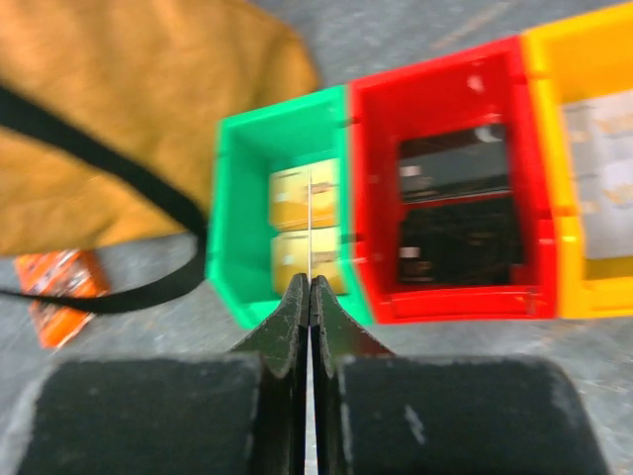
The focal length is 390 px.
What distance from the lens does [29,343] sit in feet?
1.667

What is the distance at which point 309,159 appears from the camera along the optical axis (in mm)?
376

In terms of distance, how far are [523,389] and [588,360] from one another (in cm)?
28.7

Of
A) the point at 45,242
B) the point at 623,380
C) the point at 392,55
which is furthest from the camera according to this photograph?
the point at 392,55

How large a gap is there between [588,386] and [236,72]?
363mm

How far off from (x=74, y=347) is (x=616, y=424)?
0.536 m

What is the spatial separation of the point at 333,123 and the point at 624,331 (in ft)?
0.841

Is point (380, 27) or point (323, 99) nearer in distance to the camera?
point (323, 99)

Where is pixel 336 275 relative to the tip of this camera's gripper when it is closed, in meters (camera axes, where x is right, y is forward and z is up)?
(0.021, 0.191, -0.015)

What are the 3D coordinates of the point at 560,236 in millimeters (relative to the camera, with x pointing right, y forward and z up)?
(134, 210, 2)

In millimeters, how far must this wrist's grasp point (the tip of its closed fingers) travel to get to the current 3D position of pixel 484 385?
118

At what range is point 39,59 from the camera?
0.258m

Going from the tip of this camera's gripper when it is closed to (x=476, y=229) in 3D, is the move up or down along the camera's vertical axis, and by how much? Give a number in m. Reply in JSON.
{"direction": "up", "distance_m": 0.025}

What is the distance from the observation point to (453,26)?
0.357m

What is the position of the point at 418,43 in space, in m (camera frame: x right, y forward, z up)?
(0.100, 0.369, 0.188)

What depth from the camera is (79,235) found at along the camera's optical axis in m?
0.345

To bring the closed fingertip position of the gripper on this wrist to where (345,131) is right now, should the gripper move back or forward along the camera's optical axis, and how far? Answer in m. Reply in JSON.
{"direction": "forward", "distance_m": 0.136}

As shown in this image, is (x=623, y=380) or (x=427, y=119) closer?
(x=623, y=380)

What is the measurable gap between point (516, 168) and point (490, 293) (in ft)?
0.315

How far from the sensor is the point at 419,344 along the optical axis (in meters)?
0.304

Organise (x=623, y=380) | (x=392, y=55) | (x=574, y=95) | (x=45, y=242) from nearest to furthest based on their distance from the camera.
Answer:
1. (x=623, y=380)
2. (x=574, y=95)
3. (x=45, y=242)
4. (x=392, y=55)

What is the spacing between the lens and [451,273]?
11.69 inches

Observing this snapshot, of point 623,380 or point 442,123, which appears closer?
point 623,380

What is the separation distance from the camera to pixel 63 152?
27.9 cm

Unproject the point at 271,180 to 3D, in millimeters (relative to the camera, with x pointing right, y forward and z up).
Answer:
(-43, 382, 57)

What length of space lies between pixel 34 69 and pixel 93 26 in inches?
2.04

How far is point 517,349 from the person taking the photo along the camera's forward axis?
0.275 metres
